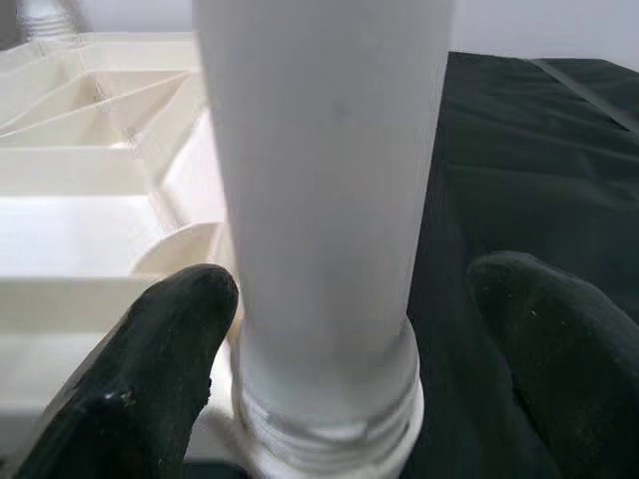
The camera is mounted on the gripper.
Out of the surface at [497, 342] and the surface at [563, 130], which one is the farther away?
surface at [563, 130]

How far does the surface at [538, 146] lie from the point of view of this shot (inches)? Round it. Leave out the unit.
14

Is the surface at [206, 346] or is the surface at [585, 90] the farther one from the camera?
surface at [585, 90]

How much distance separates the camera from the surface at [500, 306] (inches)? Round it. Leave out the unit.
3

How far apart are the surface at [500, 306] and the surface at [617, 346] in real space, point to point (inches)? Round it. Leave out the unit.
1

